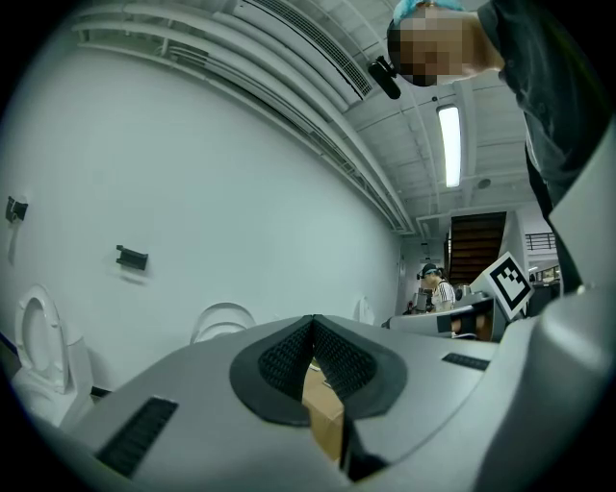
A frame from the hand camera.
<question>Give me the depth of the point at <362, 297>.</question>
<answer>205.1 centimeters from the camera.</answer>
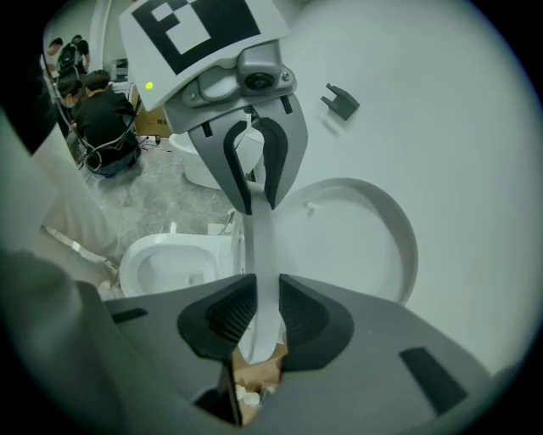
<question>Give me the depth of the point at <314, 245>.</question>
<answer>28.8 centimeters from the camera.</answer>
